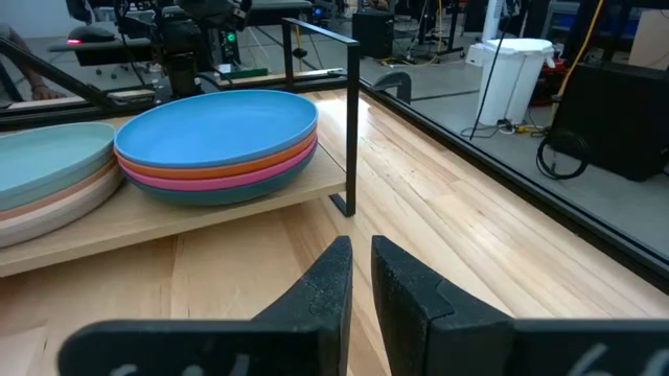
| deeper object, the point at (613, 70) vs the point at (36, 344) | the point at (613, 70) |
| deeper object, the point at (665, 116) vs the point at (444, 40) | the point at (444, 40) |
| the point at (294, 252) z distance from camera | 32.7cm |
